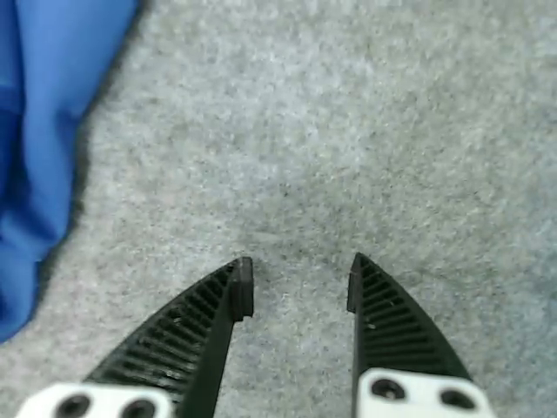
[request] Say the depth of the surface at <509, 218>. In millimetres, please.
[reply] Around 131 millimetres.
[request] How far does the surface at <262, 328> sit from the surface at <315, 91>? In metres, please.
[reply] Looks like 0.079 metres.
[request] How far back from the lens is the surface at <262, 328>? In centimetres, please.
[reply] About 13.4 centimetres.
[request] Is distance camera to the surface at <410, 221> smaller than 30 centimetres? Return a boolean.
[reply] true
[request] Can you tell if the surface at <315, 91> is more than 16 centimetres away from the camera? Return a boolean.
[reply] false
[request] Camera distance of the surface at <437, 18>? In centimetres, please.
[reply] Depth: 11.7 centimetres.
